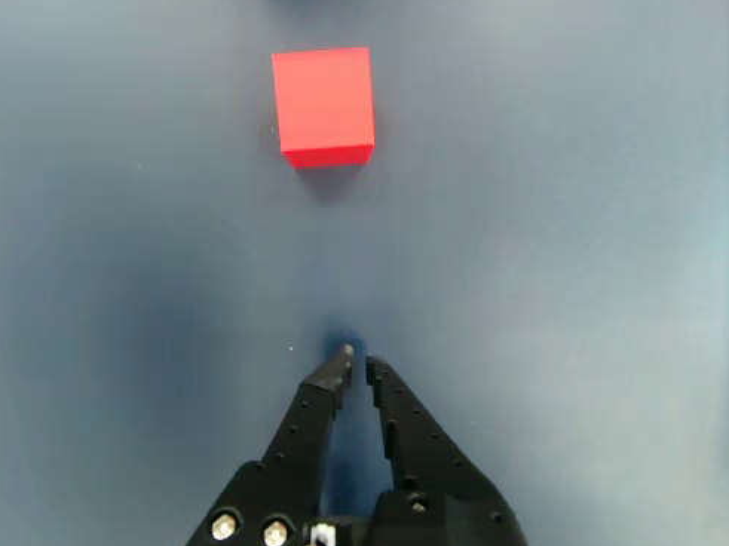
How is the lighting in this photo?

Fairly even, with soft shadows and a brighter right side.

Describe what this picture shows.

A black two-fingered gripper points toward a red cube on a plain blue-grey surface.

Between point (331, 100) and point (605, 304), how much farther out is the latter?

51mm.

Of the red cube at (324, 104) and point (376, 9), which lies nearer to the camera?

The red cube at (324, 104).

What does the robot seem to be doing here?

It seems to be getting ready to pick something up from the flat surface.

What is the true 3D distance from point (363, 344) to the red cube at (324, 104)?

95mm.

